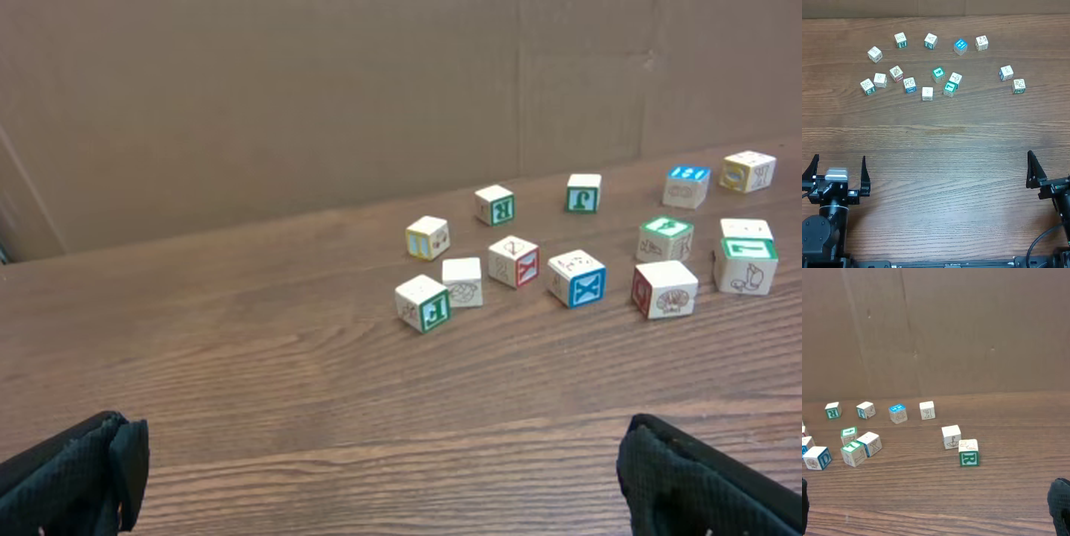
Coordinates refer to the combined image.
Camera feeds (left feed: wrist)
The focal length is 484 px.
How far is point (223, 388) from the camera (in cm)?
36.7
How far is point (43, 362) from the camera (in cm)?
44.4
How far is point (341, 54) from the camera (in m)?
0.551
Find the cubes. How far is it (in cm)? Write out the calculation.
Location: (575, 279)
Endpoints: (576, 250), (579, 305)
Apparent size = sqrt((579 - 576)^2 + (305 - 250)^2) = 55 px
True size ≈ 4.4 cm
Depth = focal length * true size / apparent size = 484 * 4.4 / 55 = 38.7 cm
